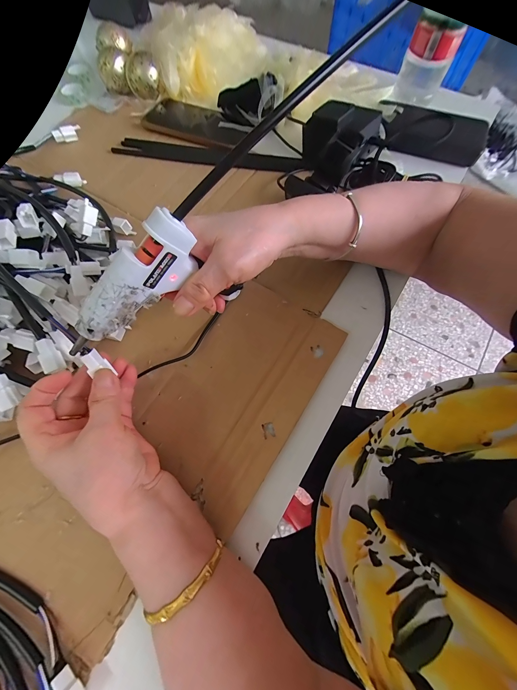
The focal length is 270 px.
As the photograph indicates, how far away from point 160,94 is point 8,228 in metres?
0.366

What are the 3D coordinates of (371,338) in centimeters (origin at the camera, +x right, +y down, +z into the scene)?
(12.1, -0.7, 28.8)

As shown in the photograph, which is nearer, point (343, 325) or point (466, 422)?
point (466, 422)

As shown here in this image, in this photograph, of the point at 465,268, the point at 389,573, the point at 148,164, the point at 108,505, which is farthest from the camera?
the point at 148,164

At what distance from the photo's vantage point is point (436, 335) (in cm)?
111.6

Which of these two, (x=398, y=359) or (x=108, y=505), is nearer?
(x=108, y=505)

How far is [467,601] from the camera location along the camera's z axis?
0.151 m

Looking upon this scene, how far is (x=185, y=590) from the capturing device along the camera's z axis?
6.62 inches

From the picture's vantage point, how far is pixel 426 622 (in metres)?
0.154

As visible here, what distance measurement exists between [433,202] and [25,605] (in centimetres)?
47.9

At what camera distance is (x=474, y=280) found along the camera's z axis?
10.03 inches

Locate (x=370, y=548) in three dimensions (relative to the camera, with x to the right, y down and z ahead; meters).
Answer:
(0.097, 0.177, 0.233)

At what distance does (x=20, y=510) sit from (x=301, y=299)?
12.92 inches

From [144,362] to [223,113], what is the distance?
1.399 ft

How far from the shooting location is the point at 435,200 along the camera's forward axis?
0.807 feet

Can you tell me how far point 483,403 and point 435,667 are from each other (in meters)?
0.154

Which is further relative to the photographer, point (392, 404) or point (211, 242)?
point (392, 404)

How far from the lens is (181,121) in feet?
1.574

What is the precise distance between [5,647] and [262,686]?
0.638ft

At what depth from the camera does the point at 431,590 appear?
0.168m

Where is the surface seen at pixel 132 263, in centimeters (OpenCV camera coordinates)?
(-7.9, -5.0, 16.7)

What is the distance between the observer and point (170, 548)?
0.569 feet

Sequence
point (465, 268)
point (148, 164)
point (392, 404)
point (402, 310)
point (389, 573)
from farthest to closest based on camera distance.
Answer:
point (402, 310) > point (392, 404) > point (148, 164) > point (465, 268) > point (389, 573)
